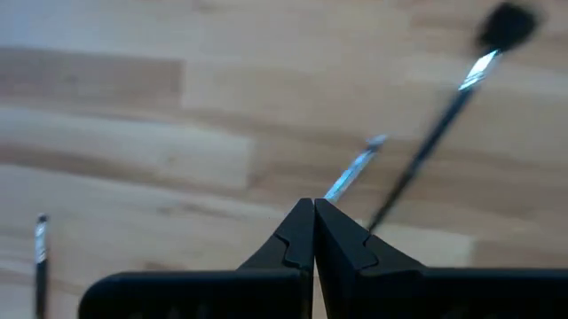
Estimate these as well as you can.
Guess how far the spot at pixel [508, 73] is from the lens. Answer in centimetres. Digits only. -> 15.9
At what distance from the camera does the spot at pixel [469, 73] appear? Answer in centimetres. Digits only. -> 16.2
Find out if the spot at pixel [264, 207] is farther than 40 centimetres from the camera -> nope
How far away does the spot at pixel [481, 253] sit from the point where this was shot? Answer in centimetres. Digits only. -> 17.5
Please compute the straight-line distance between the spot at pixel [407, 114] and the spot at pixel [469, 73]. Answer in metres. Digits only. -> 0.040
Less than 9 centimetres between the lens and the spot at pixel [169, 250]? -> nope
